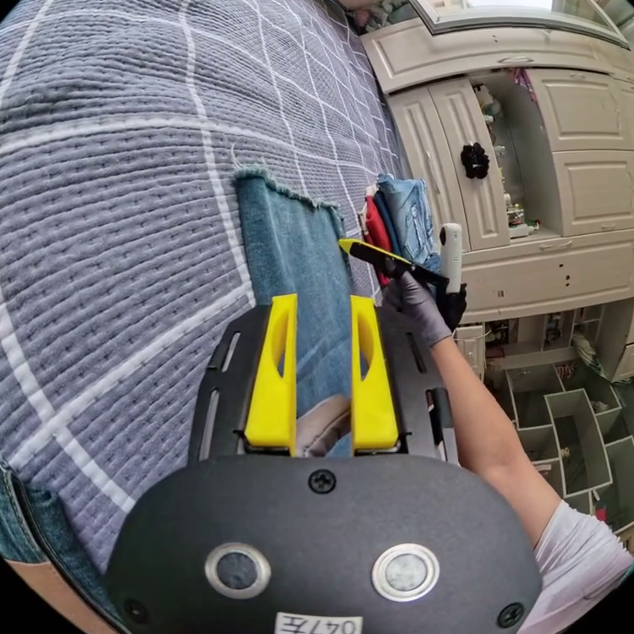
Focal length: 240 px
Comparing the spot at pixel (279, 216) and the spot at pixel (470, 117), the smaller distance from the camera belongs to the spot at pixel (279, 216).
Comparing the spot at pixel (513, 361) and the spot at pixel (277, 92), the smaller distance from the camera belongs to the spot at pixel (277, 92).
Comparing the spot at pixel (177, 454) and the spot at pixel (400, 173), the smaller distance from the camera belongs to the spot at pixel (177, 454).
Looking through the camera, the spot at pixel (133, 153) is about 18.4 centimetres away.
